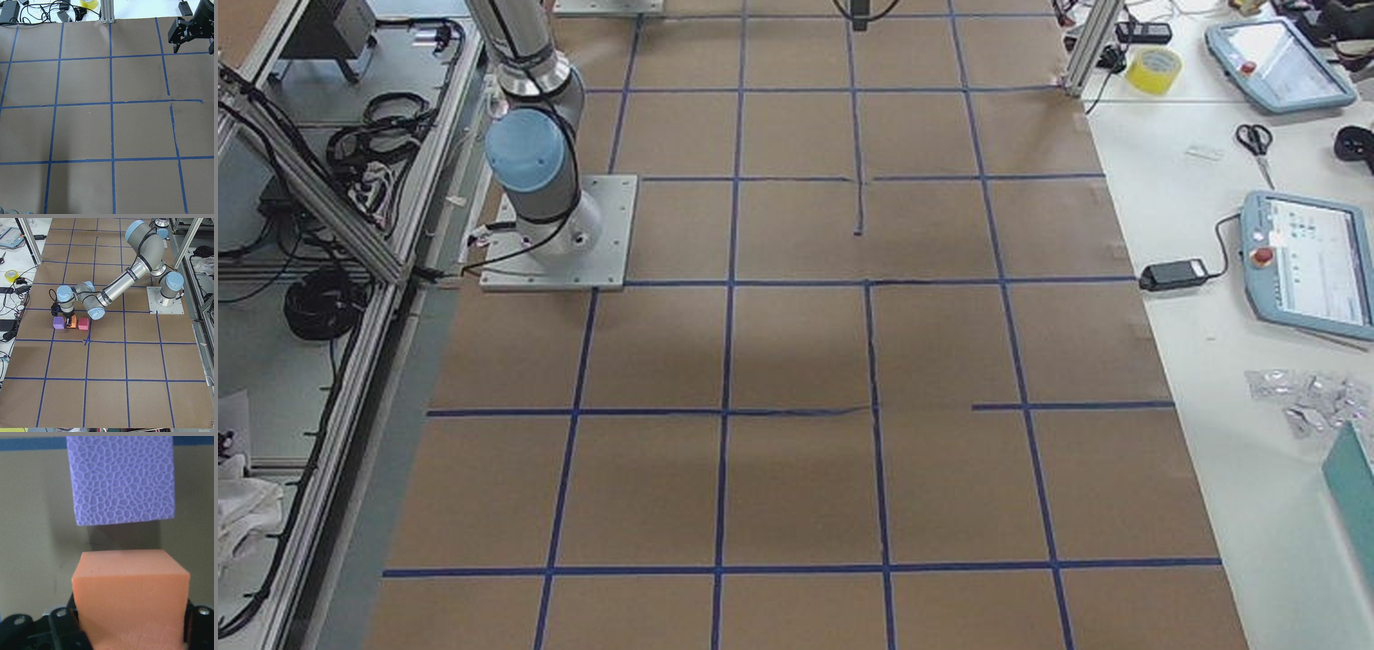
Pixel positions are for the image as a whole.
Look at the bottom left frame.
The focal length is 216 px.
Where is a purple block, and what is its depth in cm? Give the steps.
Position in the image: (120, 475)
Edges: (70, 477), (174, 473)
Size in pixels = sqrt((174 - 70)^2 + (477 - 473)^2) = 104 px
Real size ≈ 5.8 cm
Distance = focal length * real size / size in pixels = 216 * 5.8 / 104 = 12.0 cm
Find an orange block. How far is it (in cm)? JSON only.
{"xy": [130, 594], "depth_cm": 11.8}
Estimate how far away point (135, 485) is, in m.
0.122
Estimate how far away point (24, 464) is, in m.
0.179
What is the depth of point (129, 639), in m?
0.124
